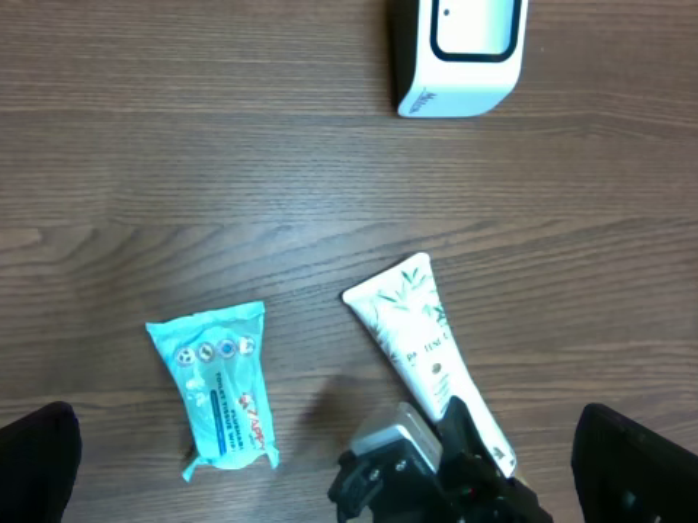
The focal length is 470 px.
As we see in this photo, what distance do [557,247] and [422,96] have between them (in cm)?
19.7

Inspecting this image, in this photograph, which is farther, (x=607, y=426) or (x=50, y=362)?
(x=50, y=362)

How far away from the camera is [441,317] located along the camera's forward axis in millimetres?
399

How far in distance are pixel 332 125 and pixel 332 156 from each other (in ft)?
0.086

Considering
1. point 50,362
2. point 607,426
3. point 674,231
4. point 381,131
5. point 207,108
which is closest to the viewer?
point 607,426

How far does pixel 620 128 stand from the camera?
0.478m

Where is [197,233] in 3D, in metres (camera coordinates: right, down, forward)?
(-0.120, -0.022, 0.365)

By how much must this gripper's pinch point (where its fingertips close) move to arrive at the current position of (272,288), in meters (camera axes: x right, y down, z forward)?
(-0.055, -0.012, 0.284)

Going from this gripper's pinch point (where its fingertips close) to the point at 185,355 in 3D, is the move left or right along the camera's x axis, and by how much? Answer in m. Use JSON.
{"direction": "left", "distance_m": 0.113}

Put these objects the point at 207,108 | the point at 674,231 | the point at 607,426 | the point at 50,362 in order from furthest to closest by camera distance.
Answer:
the point at 674,231
the point at 207,108
the point at 50,362
the point at 607,426

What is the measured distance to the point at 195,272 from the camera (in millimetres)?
363

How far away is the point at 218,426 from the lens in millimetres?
335

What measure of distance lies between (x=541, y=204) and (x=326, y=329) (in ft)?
0.767

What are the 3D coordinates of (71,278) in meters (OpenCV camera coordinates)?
(-0.207, 0.012, 0.339)

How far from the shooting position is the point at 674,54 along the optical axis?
0.499 metres

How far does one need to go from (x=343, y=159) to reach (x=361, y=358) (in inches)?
6.61

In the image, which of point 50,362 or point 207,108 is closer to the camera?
point 50,362

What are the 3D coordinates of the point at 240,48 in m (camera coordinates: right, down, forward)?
(-0.089, -0.174, 0.380)

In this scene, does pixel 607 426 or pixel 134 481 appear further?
pixel 134 481

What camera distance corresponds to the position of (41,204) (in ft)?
1.099

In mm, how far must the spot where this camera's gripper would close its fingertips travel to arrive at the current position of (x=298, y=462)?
314

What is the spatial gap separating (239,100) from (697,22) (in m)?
0.482

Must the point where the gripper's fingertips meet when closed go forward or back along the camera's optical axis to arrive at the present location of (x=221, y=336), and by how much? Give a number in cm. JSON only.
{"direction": "forward", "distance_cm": 25.2}

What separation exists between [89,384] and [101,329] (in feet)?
0.137

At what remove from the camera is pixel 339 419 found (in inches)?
15.33

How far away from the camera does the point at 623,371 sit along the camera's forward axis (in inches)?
18.38

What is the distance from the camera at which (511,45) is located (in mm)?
367
